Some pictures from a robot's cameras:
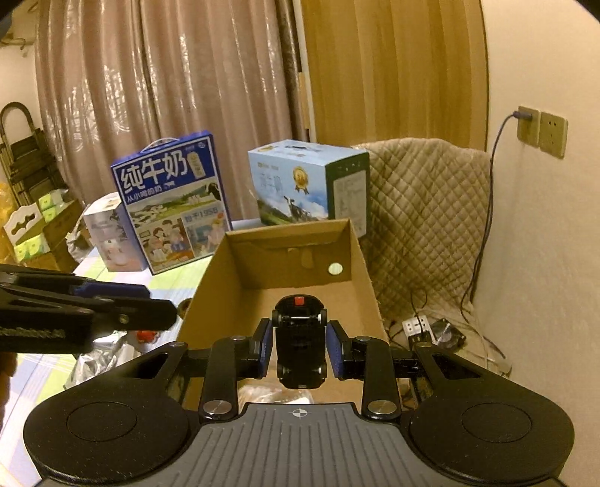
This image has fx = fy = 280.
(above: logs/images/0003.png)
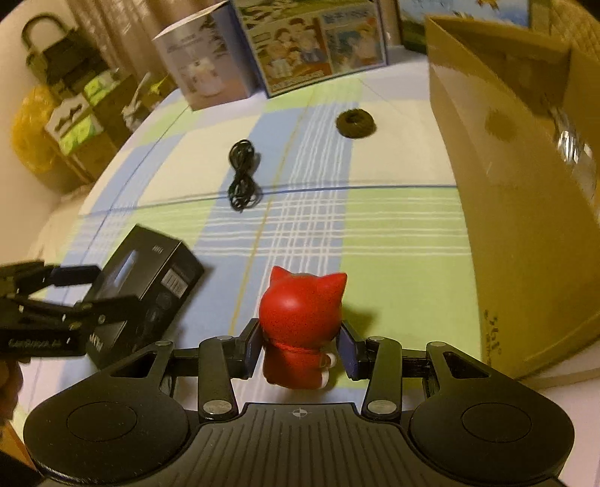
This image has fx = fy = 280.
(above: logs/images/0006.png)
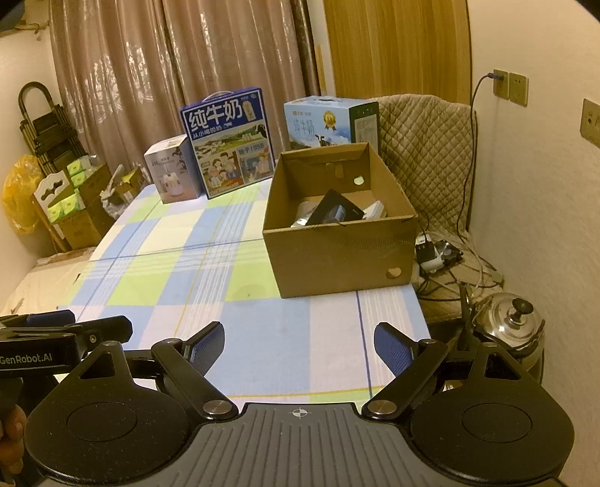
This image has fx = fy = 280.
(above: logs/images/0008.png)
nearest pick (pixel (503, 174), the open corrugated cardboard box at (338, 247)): open corrugated cardboard box at (338, 247)
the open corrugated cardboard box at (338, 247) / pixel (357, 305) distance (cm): 10
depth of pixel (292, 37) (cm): 120
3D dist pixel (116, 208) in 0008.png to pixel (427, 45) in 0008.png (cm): 157
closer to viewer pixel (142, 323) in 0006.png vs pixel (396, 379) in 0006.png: pixel (396, 379) in 0006.png
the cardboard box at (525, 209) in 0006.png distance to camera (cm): 9
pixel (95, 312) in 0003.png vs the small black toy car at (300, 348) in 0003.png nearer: pixel (95, 312) in 0003.png
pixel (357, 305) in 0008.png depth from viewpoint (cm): 41
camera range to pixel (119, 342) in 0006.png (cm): 17
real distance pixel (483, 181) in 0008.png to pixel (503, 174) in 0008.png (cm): 12
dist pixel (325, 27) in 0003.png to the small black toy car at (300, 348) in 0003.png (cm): 68
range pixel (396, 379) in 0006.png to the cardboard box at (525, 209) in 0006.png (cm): 9
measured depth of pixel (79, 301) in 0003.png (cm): 10
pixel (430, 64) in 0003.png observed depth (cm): 52
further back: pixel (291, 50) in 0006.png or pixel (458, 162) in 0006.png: pixel (291, 50) in 0006.png
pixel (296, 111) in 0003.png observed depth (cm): 130
